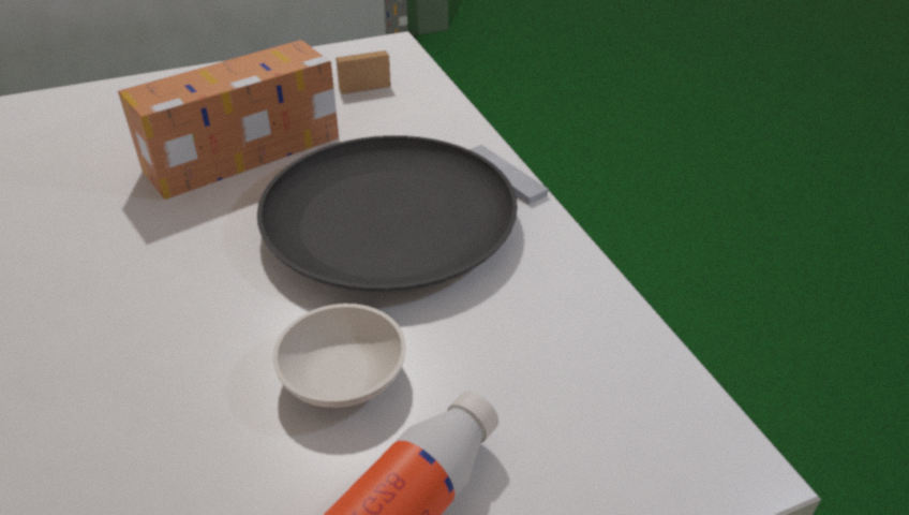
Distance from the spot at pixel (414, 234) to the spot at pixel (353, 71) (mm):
270mm
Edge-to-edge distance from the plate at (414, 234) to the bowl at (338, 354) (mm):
21mm
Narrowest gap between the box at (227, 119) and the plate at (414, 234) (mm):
38mm
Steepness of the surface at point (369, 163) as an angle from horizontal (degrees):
22 degrees
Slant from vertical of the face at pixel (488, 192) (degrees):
63 degrees
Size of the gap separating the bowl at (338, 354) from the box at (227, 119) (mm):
229mm
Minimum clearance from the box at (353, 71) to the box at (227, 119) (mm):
53mm
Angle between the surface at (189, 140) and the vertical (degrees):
0 degrees
